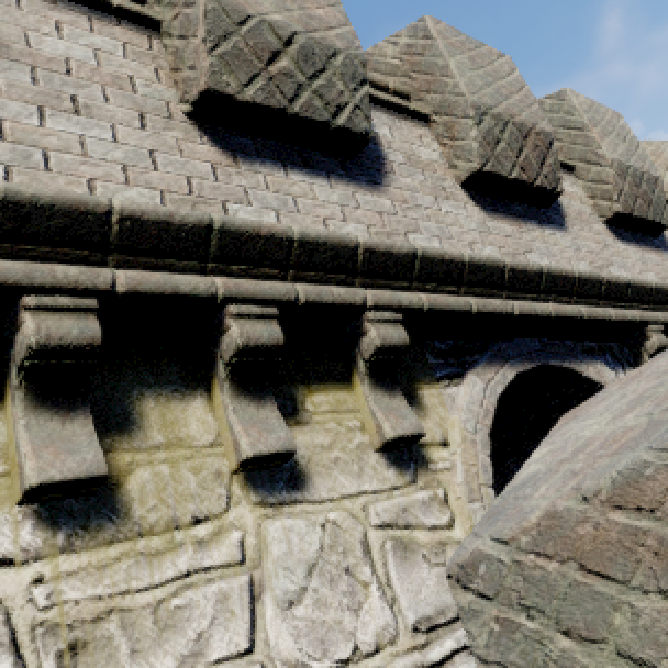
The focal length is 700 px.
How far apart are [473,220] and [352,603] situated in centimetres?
329

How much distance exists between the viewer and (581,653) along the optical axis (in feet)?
7.24

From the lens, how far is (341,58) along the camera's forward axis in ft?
16.8

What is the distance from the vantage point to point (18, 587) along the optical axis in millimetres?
3264

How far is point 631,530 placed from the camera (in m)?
2.07

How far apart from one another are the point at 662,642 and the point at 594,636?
9.2 inches

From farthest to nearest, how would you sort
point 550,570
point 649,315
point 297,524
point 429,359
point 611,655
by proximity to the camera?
point 649,315
point 429,359
point 297,524
point 550,570
point 611,655

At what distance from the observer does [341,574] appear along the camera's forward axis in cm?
406

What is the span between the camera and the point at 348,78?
16.8ft

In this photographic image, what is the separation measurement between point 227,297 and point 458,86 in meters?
3.33

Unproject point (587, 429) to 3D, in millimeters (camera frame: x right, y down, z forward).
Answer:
(1089, 409, 2902)

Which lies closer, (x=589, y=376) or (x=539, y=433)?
(x=589, y=376)

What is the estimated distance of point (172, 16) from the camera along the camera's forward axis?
474cm

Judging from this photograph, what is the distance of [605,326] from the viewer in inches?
264

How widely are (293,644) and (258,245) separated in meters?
2.15

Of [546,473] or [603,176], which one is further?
[603,176]

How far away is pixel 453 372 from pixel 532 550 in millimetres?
3170

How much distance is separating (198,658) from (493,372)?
121 inches

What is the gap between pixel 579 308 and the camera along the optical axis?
6.33 meters

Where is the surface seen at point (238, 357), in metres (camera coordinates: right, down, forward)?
(-0.48, 0.11, 4.08)

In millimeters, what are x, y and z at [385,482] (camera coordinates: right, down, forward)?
(360, 915, 4553)

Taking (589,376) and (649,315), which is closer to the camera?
(589,376)

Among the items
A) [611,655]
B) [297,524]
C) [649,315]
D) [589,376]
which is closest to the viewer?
[611,655]
